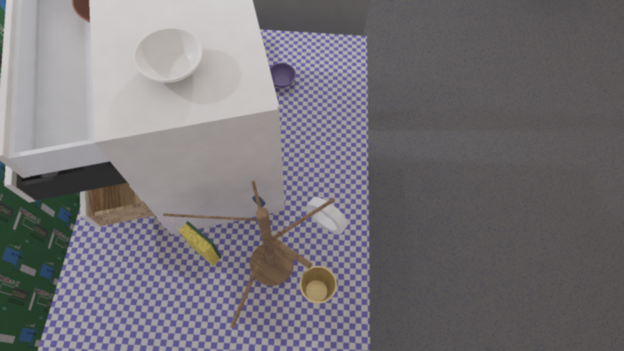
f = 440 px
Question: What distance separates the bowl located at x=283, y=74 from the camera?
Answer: ~4.5 feet.

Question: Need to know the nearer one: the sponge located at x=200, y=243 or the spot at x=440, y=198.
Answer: The sponge located at x=200, y=243.

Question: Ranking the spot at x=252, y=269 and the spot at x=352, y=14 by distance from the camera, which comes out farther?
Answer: The spot at x=352, y=14.

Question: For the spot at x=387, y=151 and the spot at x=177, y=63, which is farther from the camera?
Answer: The spot at x=387, y=151.

